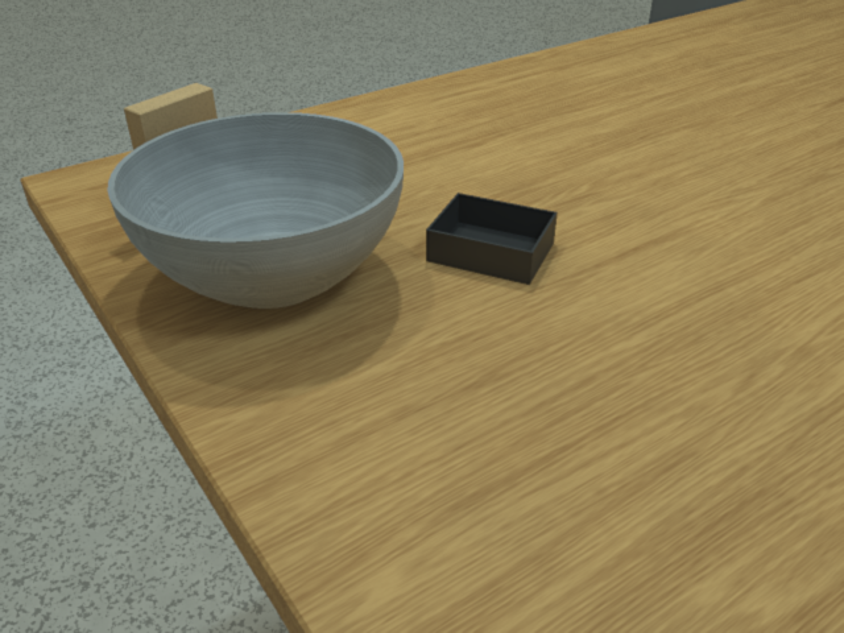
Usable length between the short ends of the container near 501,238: 7.2 cm
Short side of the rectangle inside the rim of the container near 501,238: 5.6 cm
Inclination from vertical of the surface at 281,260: 12 deg
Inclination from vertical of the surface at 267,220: 48 deg
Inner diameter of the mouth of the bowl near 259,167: 17.1 cm
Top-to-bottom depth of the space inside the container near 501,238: 2.4 cm
